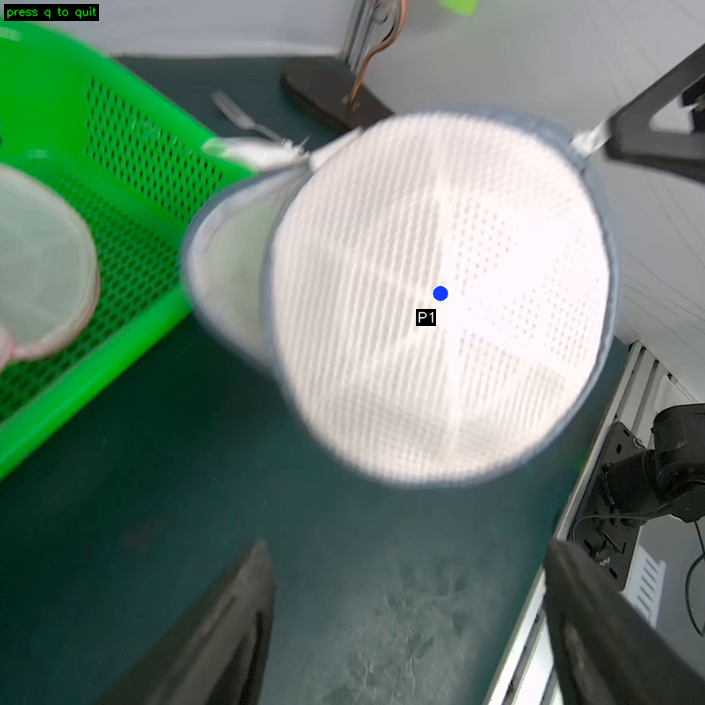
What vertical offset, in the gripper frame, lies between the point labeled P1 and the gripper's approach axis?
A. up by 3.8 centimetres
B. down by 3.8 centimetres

A.

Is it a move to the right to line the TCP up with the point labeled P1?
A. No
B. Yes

B.

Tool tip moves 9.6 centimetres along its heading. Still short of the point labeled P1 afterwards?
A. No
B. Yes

A.

